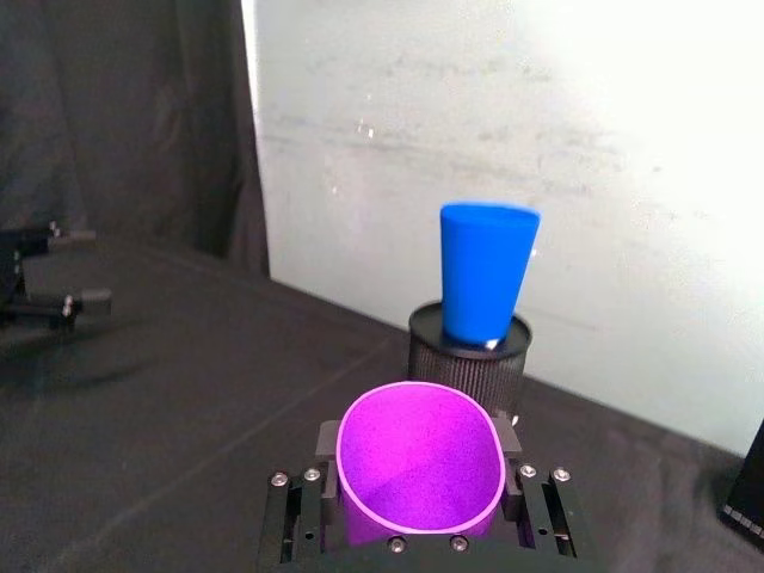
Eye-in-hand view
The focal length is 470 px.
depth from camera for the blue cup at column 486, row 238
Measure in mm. About 276 millimetres.
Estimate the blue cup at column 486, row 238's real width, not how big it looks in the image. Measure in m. About 0.050 metres.
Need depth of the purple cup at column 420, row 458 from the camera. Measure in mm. About 170 millimetres.
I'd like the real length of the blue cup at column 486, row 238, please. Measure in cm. About 9.5 centimetres.
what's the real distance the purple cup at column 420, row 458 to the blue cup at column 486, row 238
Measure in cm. About 14.7 centimetres.
